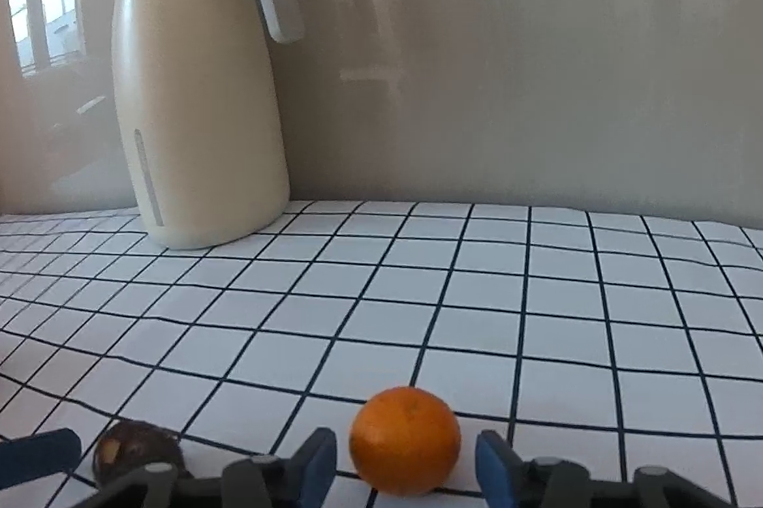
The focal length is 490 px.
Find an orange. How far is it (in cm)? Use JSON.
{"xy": [406, 441], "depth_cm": 13.7}
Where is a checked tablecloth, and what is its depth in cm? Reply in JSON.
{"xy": [617, 338], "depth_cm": 23.7}
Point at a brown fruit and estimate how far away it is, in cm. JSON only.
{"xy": [137, 450], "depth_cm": 16.0}
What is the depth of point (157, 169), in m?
0.311
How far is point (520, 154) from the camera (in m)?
0.370
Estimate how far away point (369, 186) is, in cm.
41.5
